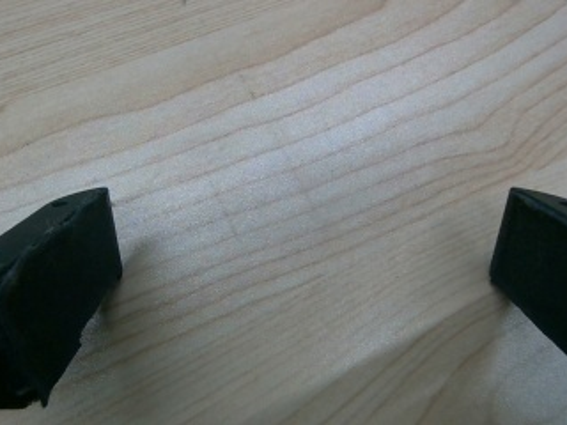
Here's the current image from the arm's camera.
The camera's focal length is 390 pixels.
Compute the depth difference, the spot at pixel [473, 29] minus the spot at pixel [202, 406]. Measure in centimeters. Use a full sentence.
The distance from the camera to the spot at pixel [473, 29] exceeds that to the spot at pixel [202, 406] by 4 cm.
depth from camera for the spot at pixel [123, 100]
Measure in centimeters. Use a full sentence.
From where the picture was taken, the spot at pixel [123, 100] is about 12 cm away.
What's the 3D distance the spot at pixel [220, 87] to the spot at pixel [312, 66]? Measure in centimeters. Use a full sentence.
The segment joining the spot at pixel [220, 87] and the spot at pixel [312, 66] has a length of 3 cm.
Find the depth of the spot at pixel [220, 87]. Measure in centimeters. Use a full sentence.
From the viewpoint of this photo, the spot at pixel [220, 87] is 12 cm away.
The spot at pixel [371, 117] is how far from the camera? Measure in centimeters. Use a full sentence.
The camera sees the spot at pixel [371, 117] at a depth of 12 cm.
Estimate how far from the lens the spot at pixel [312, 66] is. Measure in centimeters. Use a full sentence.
The spot at pixel [312, 66] is at a depth of 12 cm.
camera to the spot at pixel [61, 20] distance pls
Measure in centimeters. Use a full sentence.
The estimated depth of the spot at pixel [61, 20] from the camera is 13 cm.
